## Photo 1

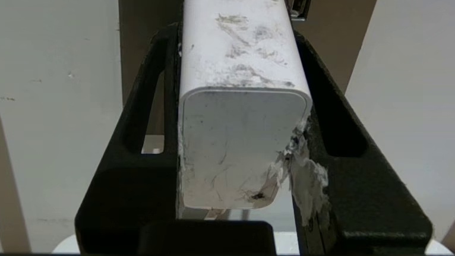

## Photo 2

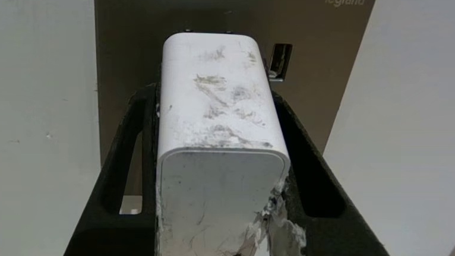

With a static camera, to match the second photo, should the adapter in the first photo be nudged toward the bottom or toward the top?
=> Toward the bottom
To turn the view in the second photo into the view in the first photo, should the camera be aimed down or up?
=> Down
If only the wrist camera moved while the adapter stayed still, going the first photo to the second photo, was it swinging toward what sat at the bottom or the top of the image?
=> The top
